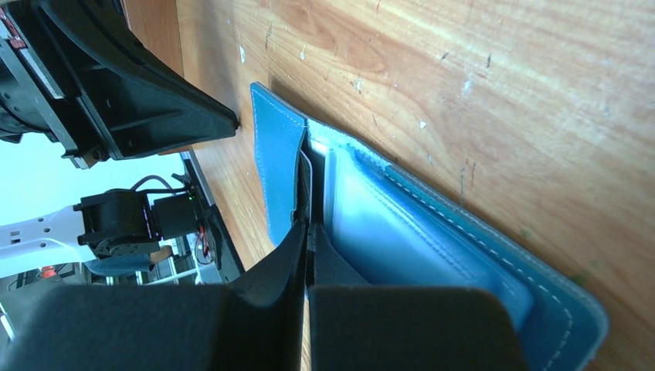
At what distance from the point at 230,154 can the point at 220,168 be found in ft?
0.20

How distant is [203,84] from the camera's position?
1.046ft

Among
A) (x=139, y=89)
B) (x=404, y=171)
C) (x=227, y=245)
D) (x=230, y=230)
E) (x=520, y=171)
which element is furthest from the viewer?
(x=227, y=245)

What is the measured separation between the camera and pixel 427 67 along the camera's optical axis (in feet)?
0.27

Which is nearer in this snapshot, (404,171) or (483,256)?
(483,256)

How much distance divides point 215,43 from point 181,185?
1.113ft

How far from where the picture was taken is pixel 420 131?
8.8 centimetres

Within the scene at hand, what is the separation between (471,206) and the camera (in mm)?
79

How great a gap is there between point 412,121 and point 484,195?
27mm

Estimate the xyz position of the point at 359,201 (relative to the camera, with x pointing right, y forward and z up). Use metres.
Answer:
(0.011, 0.107, -0.006)

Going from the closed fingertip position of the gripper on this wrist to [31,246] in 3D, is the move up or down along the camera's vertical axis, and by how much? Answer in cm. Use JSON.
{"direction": "down", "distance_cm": 5.5}

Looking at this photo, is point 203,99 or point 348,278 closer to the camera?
point 348,278

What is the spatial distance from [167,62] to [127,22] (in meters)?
0.06

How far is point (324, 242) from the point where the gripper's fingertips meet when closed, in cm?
3.9

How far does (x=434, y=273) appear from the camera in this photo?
0.09m

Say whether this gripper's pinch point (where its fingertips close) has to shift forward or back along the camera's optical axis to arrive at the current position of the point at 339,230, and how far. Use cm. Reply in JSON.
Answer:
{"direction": "back", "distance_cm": 2.7}

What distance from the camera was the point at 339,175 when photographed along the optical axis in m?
0.12

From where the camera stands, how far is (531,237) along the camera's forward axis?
68 millimetres

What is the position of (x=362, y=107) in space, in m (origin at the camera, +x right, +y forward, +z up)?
(0.012, 0.107, 0.025)

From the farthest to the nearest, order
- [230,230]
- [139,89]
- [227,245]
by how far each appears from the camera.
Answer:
[227,245]
[230,230]
[139,89]

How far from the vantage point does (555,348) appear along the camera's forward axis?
6.3cm

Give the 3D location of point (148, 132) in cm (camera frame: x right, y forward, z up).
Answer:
(-12.4, 23.3, 3.6)

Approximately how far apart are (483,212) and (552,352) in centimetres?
3.0

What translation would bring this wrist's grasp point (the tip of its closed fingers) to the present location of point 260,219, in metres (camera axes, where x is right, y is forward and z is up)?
(-0.041, 0.094, -0.006)

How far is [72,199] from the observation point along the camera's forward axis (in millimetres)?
696

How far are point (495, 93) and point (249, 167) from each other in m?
0.20

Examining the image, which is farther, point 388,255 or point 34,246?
point 34,246
